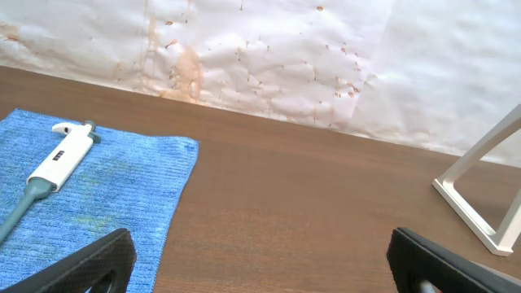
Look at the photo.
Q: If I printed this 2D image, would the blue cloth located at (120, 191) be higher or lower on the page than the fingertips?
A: higher
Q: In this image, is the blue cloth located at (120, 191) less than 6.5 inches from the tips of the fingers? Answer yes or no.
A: no
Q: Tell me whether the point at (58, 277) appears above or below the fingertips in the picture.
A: below
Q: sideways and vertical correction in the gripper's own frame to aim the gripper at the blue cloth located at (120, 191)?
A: left by 7.1 inches; down by 4.8 inches
